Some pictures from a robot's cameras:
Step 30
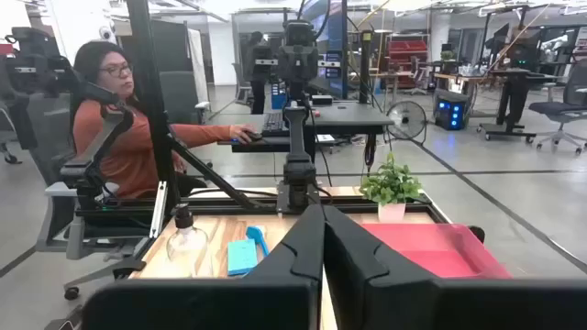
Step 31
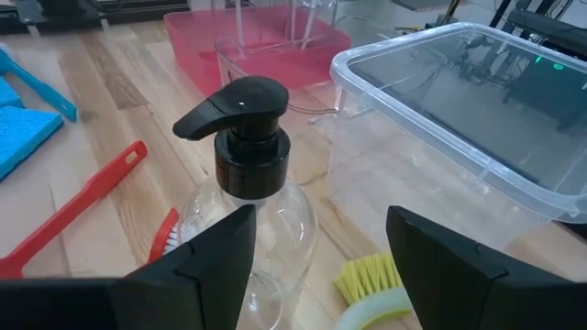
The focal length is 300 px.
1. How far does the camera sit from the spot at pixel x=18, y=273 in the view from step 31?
0.21 m
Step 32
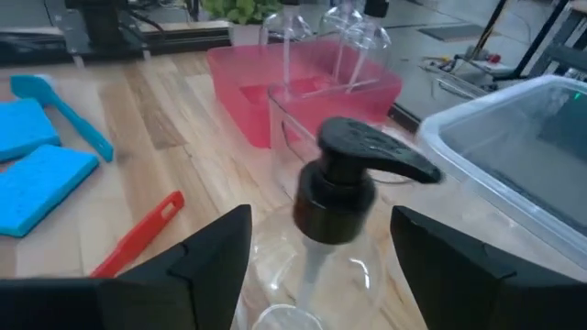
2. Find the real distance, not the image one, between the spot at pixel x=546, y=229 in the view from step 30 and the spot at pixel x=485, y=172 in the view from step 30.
0.90 m
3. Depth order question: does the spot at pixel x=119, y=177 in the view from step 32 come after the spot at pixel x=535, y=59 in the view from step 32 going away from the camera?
nope
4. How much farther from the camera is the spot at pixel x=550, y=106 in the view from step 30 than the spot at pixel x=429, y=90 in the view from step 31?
2.74 m
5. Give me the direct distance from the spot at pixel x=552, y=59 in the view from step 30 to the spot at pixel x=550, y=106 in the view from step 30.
0.84 m
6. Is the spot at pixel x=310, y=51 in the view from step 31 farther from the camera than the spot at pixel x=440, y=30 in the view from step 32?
nope
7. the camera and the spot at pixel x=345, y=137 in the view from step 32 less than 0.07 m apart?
nope
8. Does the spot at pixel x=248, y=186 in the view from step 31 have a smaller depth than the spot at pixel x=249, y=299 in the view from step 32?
yep
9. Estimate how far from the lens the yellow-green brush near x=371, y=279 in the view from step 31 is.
0.23 m
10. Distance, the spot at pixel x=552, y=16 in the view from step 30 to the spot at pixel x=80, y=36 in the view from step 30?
5.12 m
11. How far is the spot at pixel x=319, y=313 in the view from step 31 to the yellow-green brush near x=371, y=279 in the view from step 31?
0.05 m
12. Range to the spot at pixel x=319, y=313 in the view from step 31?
0.23 m
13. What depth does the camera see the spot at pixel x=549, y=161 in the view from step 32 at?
0.32 m
